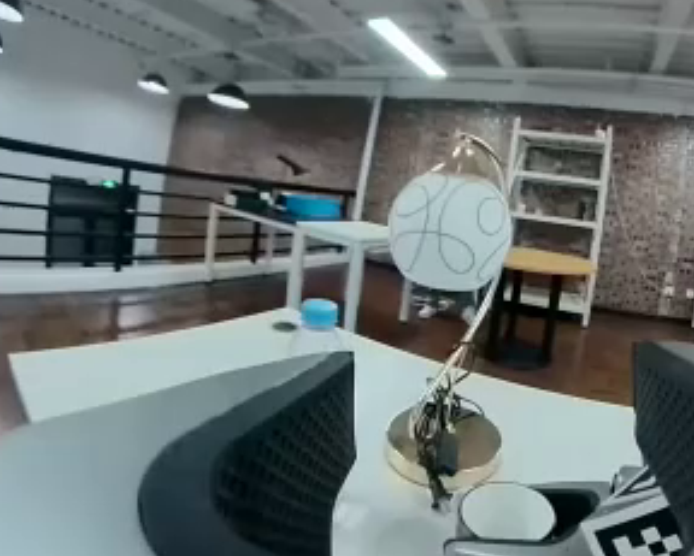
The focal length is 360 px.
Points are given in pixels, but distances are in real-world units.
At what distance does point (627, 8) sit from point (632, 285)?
2.993 metres

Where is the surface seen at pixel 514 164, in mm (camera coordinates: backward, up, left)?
(-3428, 1159, -1717)

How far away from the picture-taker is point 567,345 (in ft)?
8.831

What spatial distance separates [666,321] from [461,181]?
14.283 feet

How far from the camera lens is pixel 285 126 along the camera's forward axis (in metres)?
5.965

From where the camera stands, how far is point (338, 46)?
14.284ft

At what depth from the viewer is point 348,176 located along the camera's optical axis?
5309mm

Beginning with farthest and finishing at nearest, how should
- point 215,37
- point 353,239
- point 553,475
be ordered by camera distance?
point 215,37 → point 353,239 → point 553,475

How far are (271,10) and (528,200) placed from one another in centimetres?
366.9

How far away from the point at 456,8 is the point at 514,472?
3797mm

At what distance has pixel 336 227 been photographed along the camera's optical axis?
2892mm

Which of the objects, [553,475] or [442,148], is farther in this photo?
[442,148]

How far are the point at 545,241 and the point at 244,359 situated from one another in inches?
154.57

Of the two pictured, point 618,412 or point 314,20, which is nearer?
point 618,412

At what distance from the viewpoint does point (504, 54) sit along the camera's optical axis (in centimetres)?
294.7

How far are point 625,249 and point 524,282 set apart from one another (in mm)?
1260

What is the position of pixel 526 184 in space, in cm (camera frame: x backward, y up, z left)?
(-378.9, 104.4, -204.2)

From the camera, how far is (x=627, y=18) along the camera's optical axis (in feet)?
6.449

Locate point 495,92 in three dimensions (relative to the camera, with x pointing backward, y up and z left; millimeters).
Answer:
(-3810, 2259, -1712)

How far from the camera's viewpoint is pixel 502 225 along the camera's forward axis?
32.6 cm

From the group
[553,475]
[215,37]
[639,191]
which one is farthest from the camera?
[215,37]

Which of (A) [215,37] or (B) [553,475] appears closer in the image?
(B) [553,475]

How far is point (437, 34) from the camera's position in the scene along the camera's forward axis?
2706 millimetres
